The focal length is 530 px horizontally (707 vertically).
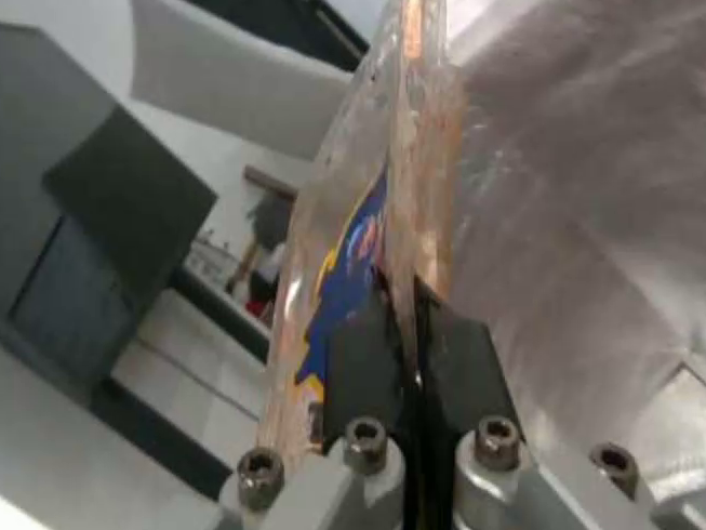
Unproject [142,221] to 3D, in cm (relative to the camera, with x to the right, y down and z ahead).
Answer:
(-45.6, -7.0, 114.1)

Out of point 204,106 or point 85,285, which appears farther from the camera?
point 204,106

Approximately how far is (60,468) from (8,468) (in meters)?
0.076

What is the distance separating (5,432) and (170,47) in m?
0.940

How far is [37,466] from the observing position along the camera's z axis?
2.542ft

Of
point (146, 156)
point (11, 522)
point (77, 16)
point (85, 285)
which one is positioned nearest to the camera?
point (11, 522)

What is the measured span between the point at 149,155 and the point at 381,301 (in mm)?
1375

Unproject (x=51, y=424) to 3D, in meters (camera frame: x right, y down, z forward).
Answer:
(-0.492, 0.196, 0.842)

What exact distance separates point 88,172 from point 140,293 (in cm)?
28.6

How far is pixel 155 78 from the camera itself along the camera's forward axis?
159.5 centimetres

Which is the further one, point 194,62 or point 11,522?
point 194,62

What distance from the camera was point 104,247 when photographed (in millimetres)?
987

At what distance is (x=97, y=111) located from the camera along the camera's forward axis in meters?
1.329

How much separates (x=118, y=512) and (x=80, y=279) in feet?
0.974

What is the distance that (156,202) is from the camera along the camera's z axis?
123.9 cm

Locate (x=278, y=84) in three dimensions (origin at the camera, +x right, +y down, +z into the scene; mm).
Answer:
(-206, -373, 1486)

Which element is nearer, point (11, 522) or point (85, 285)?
point (11, 522)

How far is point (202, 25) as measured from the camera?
1379 millimetres

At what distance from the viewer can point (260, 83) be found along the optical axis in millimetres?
1493

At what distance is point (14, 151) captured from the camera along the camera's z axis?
38.28 inches

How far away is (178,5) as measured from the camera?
137.4 centimetres

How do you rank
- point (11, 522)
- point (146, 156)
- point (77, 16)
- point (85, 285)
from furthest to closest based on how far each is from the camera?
point (77, 16) → point (146, 156) → point (85, 285) → point (11, 522)

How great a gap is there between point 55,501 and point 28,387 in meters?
0.176
